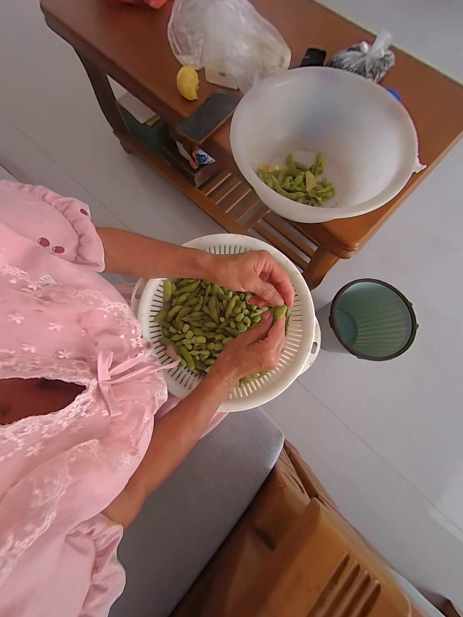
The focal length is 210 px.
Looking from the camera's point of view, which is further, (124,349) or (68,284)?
(124,349)

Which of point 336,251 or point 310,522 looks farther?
point 336,251

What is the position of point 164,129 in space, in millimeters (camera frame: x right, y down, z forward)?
(-254, -676, 779)

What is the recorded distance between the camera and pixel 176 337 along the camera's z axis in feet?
1.134

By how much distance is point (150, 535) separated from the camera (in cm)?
37.4

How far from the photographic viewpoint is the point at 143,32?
561mm

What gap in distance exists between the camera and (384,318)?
66.6cm

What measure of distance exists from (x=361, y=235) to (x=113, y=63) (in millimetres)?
790

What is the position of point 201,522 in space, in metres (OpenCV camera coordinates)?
(-0.053, 0.381, 0.368)

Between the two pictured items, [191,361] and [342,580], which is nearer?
[342,580]

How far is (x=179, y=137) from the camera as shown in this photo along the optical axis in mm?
752

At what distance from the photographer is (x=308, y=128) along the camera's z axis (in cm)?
44.8

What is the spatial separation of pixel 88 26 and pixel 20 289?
2.957ft

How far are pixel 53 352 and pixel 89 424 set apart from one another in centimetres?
6.9

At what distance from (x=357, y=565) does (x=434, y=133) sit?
0.869 m

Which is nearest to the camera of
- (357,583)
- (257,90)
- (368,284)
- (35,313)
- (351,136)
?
(35,313)

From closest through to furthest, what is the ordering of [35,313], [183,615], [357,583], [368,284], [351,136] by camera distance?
[35,313] < [357,583] < [183,615] < [351,136] < [368,284]

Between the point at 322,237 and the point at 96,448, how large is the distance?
1.644 ft

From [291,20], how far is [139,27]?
476 mm

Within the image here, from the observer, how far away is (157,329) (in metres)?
0.346

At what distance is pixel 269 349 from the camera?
260 mm

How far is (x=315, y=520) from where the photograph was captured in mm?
229

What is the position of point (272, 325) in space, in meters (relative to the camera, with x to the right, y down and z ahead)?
(0.055, 0.023, 0.281)
